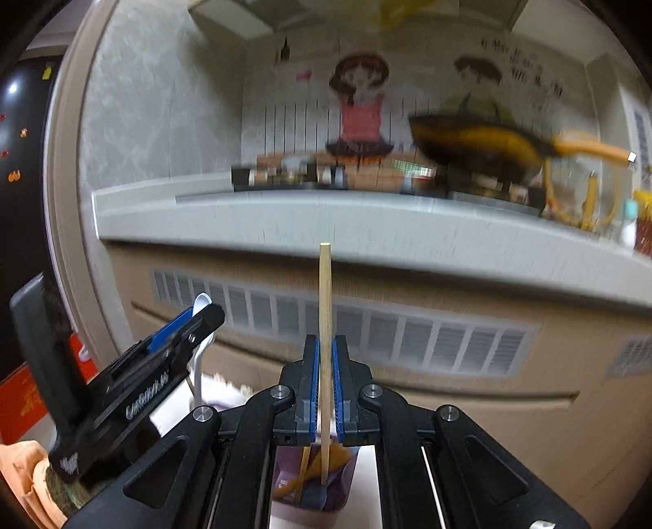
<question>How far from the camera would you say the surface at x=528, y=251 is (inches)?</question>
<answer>6.2 in.</answer>
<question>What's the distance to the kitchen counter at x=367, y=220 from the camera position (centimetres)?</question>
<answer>20.0 cm.</answer>
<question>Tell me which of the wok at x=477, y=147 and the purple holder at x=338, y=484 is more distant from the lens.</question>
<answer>The wok.</answer>
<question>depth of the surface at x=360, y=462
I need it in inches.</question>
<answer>10.6 in.</answer>
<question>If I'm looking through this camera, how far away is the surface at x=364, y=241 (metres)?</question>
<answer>0.208 m.</answer>
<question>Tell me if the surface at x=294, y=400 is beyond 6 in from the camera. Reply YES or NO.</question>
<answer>NO.</answer>
